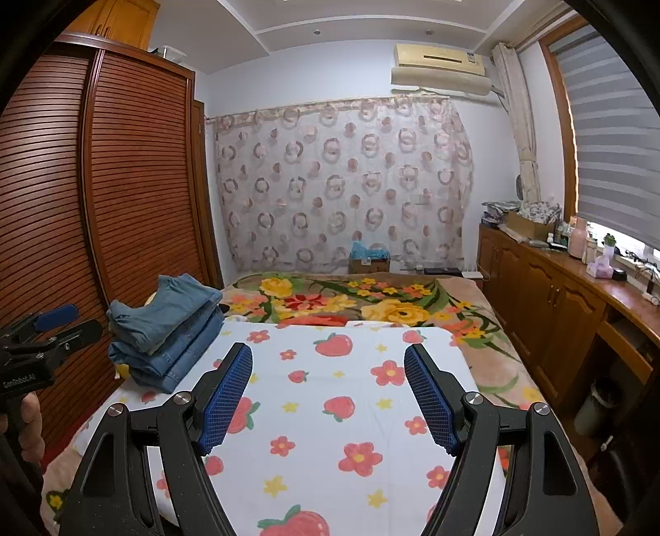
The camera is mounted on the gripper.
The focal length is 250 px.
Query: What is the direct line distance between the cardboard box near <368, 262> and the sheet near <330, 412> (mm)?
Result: 1757 mm
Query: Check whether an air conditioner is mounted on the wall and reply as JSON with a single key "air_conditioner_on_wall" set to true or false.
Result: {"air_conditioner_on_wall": true}
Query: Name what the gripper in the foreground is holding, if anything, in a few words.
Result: nothing
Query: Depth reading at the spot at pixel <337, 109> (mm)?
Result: 1840 mm
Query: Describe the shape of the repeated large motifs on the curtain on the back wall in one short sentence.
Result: The large motifs are shaped like rings.
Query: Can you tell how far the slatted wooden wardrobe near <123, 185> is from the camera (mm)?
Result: 772 mm
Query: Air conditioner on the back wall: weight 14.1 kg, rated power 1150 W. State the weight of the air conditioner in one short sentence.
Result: The air conditioner weighs 14.1 kg.
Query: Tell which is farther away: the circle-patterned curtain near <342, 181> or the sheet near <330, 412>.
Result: the circle-patterned curtain
